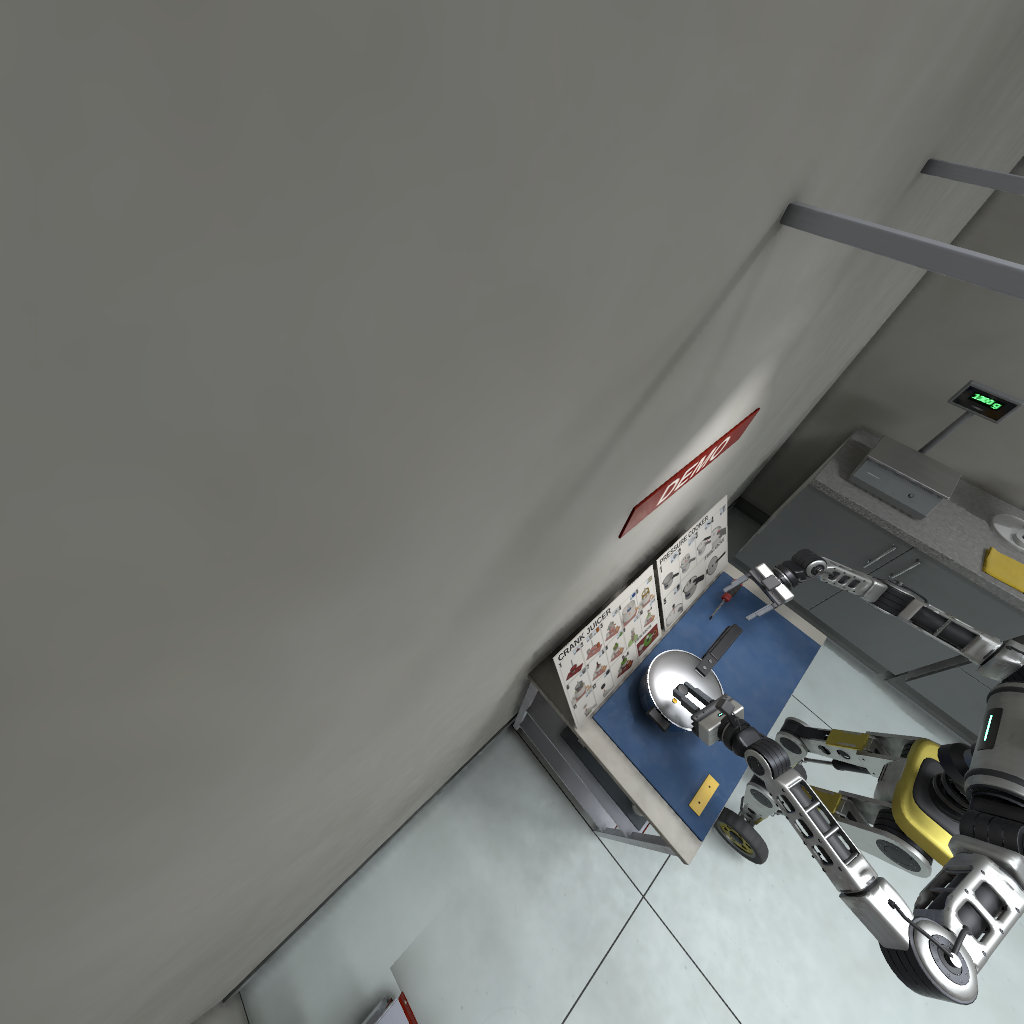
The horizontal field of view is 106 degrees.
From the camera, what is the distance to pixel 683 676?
3.428 ft

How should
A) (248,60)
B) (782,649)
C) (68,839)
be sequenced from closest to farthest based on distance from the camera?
(248,60) < (68,839) < (782,649)

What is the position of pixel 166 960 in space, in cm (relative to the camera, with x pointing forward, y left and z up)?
(54.3, 49.2, -63.8)

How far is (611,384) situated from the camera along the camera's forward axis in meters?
0.34

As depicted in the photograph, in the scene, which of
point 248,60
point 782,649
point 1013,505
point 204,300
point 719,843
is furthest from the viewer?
point 1013,505

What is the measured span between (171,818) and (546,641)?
80.8 cm

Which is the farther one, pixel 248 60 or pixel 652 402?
pixel 652 402

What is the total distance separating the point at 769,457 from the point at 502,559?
2.43 meters

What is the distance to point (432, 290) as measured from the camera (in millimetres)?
171

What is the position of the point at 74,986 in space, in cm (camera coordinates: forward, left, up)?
(38.8, 44.5, -48.2)

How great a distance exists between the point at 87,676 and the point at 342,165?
24.3 centimetres

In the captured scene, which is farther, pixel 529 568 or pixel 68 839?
pixel 529 568

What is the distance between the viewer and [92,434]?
0.407ft

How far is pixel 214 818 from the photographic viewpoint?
0.36m

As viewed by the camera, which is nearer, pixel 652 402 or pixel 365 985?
pixel 652 402

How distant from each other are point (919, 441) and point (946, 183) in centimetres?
158.4

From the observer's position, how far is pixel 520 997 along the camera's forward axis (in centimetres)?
131.6

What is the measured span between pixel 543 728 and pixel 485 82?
1.58 m

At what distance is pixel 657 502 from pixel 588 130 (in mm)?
702

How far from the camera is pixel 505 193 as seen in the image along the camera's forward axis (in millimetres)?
165

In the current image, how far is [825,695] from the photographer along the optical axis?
2.00 metres

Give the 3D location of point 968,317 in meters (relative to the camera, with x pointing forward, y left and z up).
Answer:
(1.543, -1.845, 0.786)

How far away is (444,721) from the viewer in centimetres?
78.8
